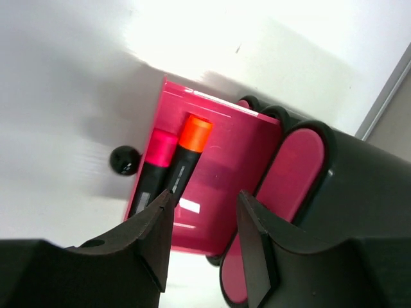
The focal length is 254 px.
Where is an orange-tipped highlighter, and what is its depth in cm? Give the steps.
Position in the image: (187, 161)
Edges: (174, 155), (196, 163)
Span in the image = sqrt((196 - 174)^2 + (163 - 155)^2) = 23 px
Real span ≈ 2.5 cm
Distance = focal length * real span / span in the image = 254 * 2.5 / 23 = 27.6 cm
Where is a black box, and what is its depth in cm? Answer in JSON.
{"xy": [360, 193], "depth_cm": 20.9}
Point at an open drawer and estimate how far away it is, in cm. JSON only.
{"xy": [237, 147], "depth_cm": 27.8}
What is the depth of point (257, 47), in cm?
32.2
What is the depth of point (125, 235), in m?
0.080
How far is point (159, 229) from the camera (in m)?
0.098
